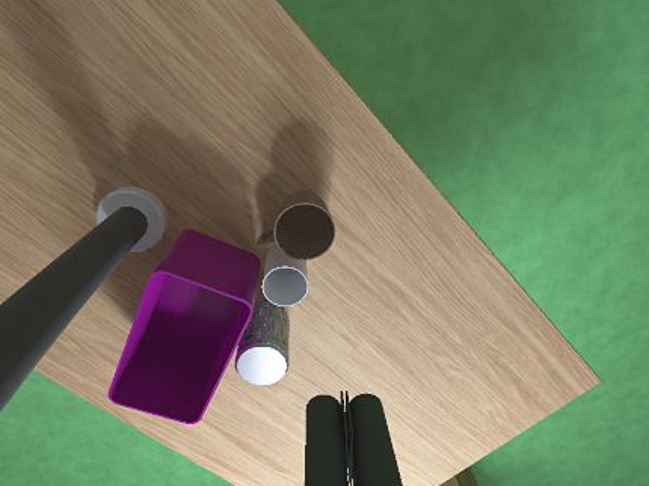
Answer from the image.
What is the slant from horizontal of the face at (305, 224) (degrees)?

0

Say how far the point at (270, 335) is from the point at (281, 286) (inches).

2.8

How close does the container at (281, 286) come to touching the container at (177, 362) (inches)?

0.4

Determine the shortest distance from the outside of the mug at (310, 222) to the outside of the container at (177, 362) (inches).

1.4

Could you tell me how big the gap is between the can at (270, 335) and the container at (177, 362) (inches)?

0.3

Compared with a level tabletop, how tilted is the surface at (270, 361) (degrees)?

0

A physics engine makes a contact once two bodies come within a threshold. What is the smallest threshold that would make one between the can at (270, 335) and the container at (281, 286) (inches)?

1.9

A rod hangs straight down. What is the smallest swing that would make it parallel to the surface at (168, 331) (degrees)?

90

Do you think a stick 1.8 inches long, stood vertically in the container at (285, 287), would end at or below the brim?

Yes.

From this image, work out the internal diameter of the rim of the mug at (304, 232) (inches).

2.9

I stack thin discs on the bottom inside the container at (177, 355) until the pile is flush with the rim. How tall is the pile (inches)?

5.0

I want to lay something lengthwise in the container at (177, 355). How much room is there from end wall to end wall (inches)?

8.3

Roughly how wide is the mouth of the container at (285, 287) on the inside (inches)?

2.2

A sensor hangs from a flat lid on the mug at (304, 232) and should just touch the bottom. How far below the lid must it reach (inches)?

2.8

